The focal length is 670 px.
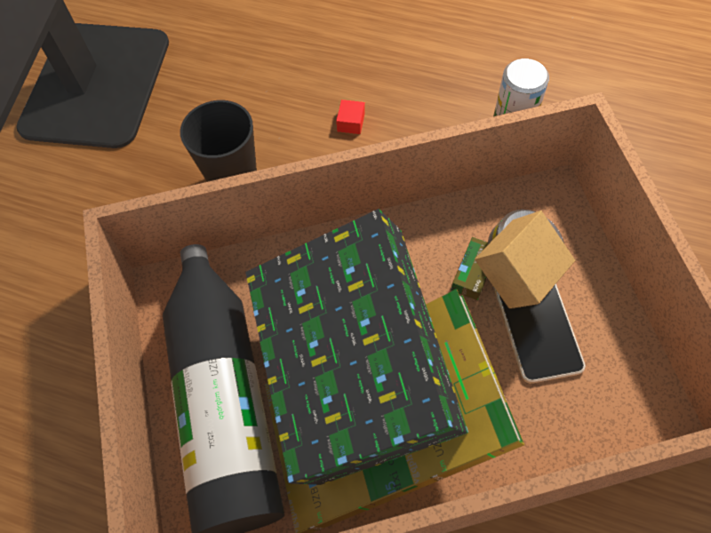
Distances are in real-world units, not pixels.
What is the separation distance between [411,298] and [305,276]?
11.0cm

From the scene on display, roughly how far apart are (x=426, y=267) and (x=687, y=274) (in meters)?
0.283

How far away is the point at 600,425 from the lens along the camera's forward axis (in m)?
0.713

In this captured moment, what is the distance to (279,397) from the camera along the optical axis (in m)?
0.627

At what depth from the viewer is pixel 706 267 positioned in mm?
799

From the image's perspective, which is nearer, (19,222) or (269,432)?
(269,432)

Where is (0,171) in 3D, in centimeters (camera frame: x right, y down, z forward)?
(-47.7, -12.7, 89.8)

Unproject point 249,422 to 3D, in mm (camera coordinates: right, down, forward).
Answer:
(-103, 152, 650)

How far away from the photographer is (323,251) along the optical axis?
65.6 centimetres

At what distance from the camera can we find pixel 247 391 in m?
0.669

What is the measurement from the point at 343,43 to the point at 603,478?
694 millimetres

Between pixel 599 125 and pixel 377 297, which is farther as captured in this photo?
pixel 599 125

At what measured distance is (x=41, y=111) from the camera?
0.932m

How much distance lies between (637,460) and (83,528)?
21.41 inches

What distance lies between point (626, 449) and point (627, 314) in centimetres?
15.7

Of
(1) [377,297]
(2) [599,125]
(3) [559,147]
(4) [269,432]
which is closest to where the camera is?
(1) [377,297]

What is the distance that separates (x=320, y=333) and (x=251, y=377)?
105 mm

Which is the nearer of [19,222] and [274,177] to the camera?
[274,177]

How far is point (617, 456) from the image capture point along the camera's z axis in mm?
584

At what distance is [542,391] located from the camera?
73.2 cm

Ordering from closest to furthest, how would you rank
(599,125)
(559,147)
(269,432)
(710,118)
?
(269,432), (599,125), (559,147), (710,118)

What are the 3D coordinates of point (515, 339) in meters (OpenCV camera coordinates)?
(0.181, 0.083, 0.752)

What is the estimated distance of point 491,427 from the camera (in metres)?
0.595
